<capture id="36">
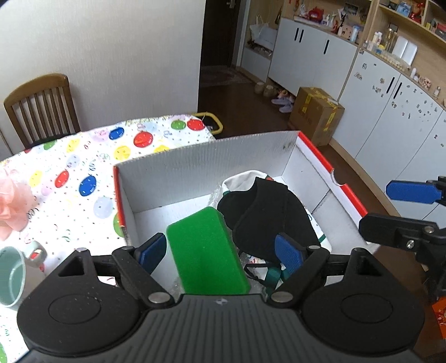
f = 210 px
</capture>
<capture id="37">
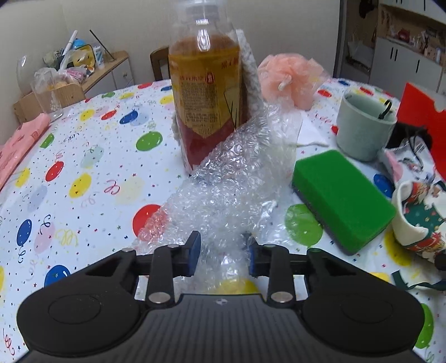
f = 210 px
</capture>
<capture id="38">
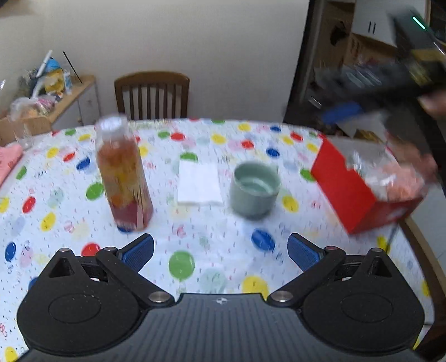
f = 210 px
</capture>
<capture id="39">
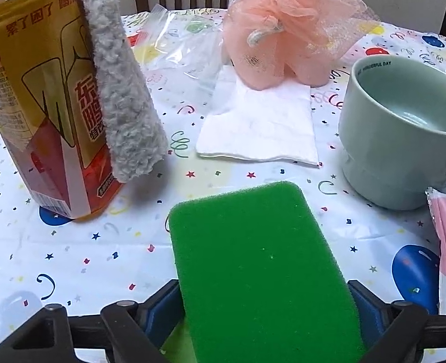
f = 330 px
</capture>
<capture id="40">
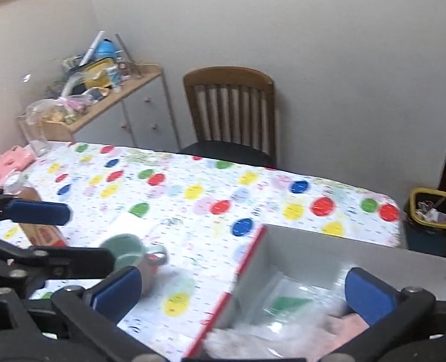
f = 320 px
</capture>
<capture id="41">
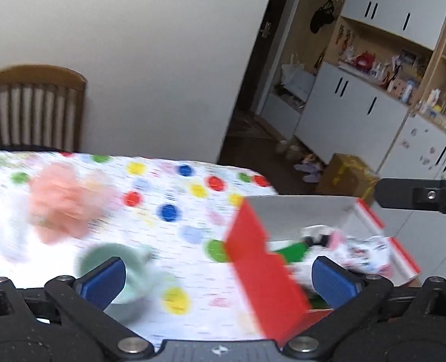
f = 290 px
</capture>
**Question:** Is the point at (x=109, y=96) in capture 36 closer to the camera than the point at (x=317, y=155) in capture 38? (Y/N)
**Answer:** N

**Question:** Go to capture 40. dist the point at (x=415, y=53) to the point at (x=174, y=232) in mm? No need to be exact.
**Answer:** 990

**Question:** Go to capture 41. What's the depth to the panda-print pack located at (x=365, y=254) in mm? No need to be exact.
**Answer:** 438

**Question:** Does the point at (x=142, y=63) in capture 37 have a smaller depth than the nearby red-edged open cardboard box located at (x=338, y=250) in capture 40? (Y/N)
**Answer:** N

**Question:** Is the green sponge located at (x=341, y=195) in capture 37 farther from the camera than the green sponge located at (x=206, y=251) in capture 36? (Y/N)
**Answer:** N

